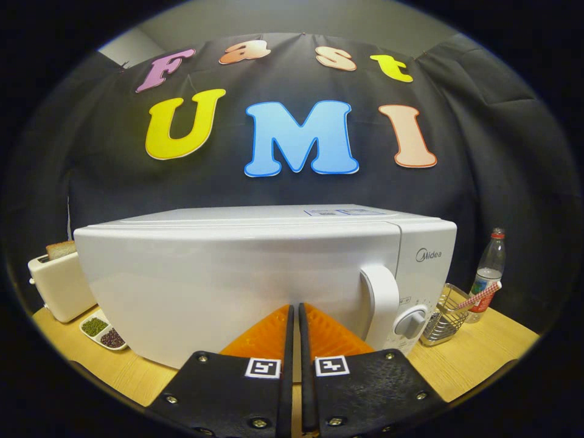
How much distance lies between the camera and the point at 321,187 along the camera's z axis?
0.568m

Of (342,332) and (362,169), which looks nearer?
(342,332)

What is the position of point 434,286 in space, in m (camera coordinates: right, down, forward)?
(0.136, 0.072, 0.143)

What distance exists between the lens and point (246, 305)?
0.430ft

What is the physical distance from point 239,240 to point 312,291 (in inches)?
2.58

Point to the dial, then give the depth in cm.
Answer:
(409, 322), 14.0 cm

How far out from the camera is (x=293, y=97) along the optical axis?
56.4 cm

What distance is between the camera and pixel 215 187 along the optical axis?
56.7 centimetres

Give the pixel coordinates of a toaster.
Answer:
(59, 286)

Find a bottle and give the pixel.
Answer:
(488, 271)

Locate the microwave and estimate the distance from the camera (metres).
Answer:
(240, 286), 0.129 metres

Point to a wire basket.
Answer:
(447, 313)

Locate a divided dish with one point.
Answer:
(103,331)

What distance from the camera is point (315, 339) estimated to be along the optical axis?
0.299 ft

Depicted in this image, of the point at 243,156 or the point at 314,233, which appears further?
the point at 243,156

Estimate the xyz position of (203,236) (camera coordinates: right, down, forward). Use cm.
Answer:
(-5.9, 1.3, 12.4)

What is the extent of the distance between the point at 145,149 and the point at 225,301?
0.723 m

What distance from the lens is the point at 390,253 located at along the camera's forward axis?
13.4 cm

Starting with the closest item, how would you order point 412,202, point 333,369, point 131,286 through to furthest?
point 333,369
point 131,286
point 412,202

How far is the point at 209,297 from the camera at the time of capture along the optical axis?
129 millimetres

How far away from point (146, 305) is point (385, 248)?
8.23 inches

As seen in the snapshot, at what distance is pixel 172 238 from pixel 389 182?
0.589 metres

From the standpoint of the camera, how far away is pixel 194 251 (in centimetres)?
12.4
